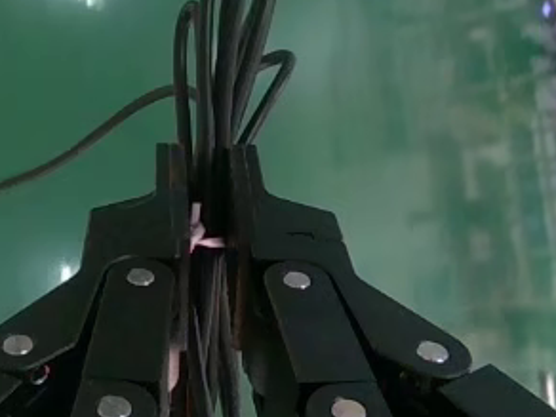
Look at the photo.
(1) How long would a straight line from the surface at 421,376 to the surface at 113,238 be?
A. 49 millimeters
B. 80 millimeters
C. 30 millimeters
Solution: A.
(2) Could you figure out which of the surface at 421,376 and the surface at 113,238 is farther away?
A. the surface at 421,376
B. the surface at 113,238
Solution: B.
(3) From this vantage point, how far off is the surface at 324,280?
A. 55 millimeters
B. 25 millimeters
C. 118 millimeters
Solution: C.
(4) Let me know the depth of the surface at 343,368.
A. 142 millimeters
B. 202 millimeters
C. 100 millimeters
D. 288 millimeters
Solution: C.
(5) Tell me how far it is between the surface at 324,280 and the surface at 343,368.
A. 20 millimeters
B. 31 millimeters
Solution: A.
